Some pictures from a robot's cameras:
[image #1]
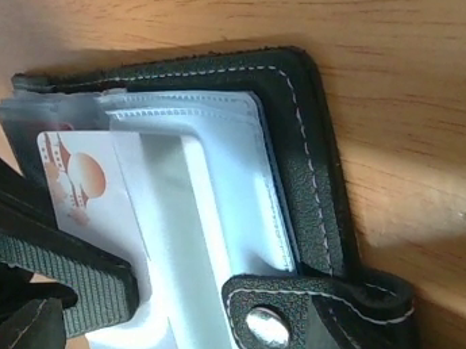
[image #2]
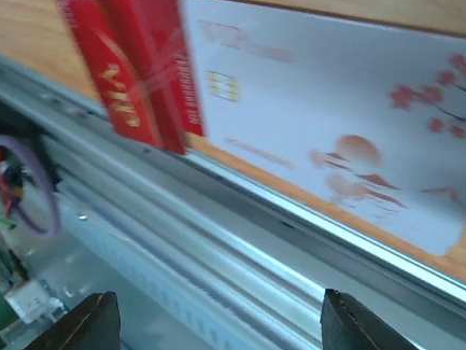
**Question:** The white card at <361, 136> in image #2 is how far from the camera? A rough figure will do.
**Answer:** 108mm

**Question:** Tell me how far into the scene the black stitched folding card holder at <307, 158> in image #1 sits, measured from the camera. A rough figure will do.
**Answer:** 90mm

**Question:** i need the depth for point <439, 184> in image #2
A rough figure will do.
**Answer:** 101mm

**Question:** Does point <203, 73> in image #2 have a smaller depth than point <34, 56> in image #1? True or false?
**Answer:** true

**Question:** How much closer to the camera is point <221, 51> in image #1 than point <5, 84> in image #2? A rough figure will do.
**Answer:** 195mm

